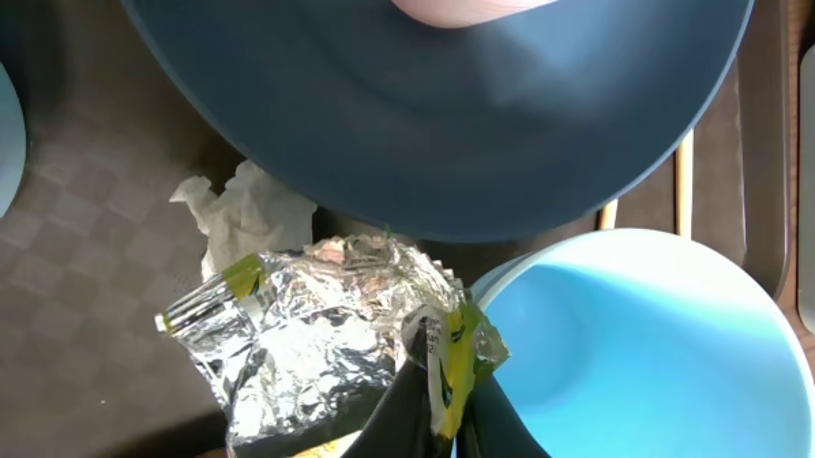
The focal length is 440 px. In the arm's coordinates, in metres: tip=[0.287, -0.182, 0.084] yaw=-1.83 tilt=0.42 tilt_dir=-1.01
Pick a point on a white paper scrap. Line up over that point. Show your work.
White paper scrap: pixel (252, 213)
Spot straight below the gripper: (372, 263)
Error right in the image: about -0.041 m
Error up in the image: about 0.026 m
Image right, in the arm's axes = (cos(yaw), sin(yaw)) = (cos(-1.83), sin(-1.83)) = (-0.256, -0.967)
Image up, in the arm's axes = (-sin(yaw), cos(yaw)) = (0.967, -0.256)
Move = error right * image right + error up * image up = -0.041 * (-0.256, -0.967) + 0.026 * (0.967, -0.256) = (0.036, 0.033) m
Goal = tip + move = (0.287, -0.182) + (0.036, 0.033) = (0.323, -0.149) m
Length of the move = sqrt(0.036^2 + 0.033^2) = 0.049 m
Lined up before moving (within 0.02 m)? 0.049 >= 0.02, so no
